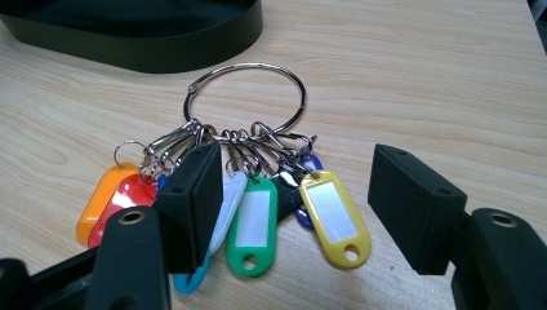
Depth reading at point <203, 133>? -> 168 mm
Depth reading at point <266, 270>? -> 122 mm
Depth reading at point <332, 71>? -> 218 mm
Depth reading at point <520, 62>? -> 214 mm
Depth reading at point <517, 173>? -> 148 mm
Depth reading at point <89, 159>? -> 171 mm
